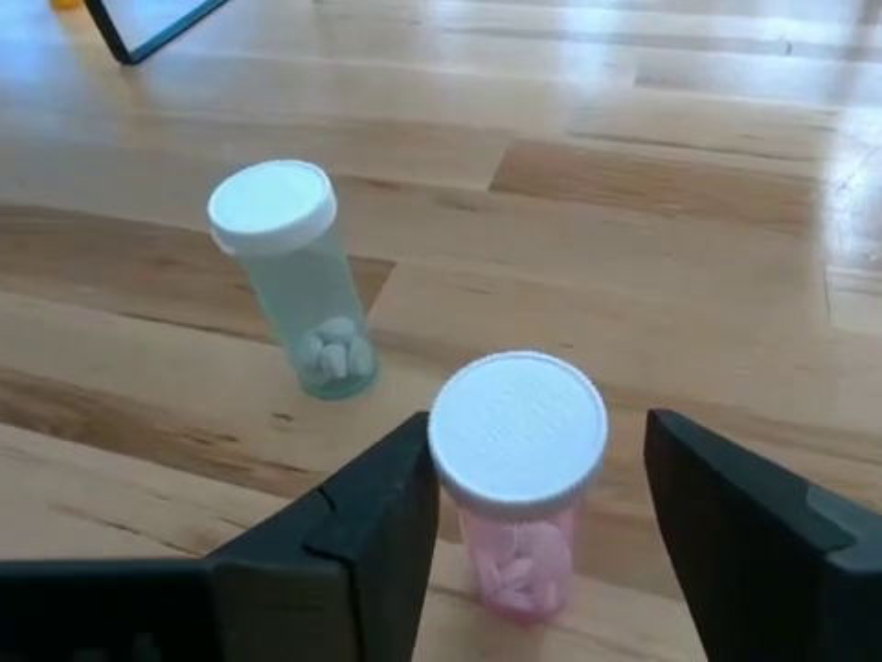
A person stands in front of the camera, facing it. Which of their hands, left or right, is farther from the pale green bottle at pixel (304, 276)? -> left
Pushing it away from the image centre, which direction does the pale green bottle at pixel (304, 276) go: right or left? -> left
